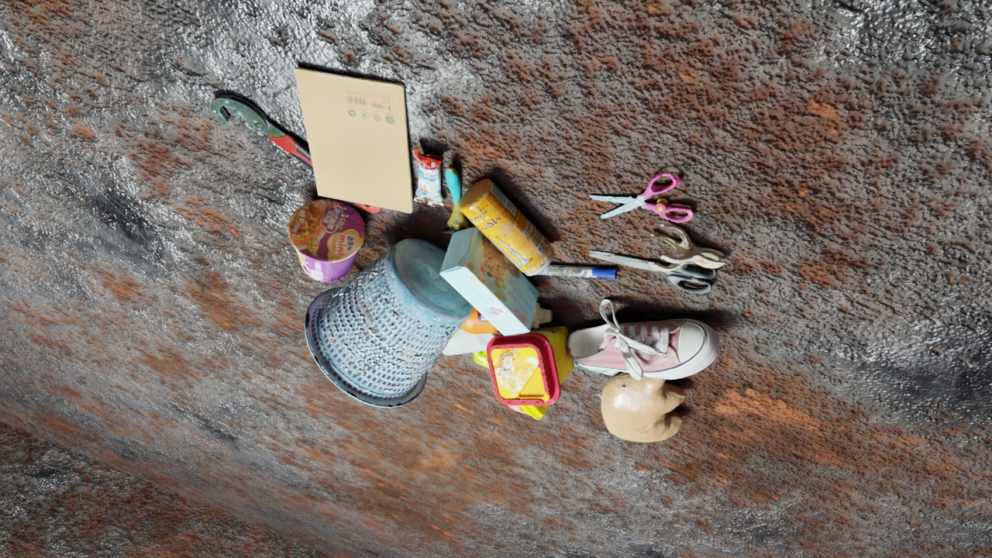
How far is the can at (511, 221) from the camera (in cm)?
98.0
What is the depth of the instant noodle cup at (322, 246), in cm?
109.8
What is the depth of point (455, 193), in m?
0.97
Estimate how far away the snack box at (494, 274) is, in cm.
103.6
